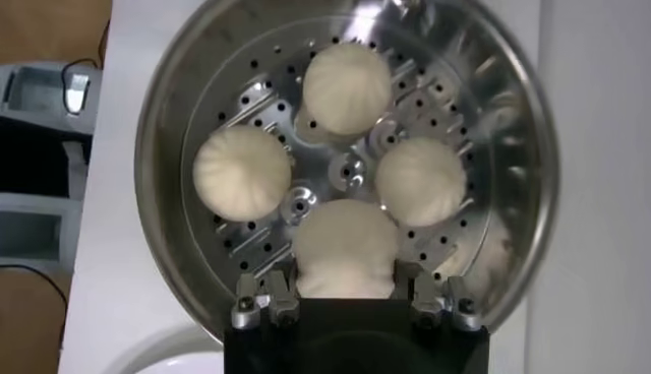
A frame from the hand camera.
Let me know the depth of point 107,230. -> ~41.0 cm
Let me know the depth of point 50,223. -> ~86.9 cm
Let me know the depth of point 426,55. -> ~30.4 cm
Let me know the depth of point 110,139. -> ~41.8 cm
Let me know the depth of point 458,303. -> ~15.5 cm
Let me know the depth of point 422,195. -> ~26.1 cm
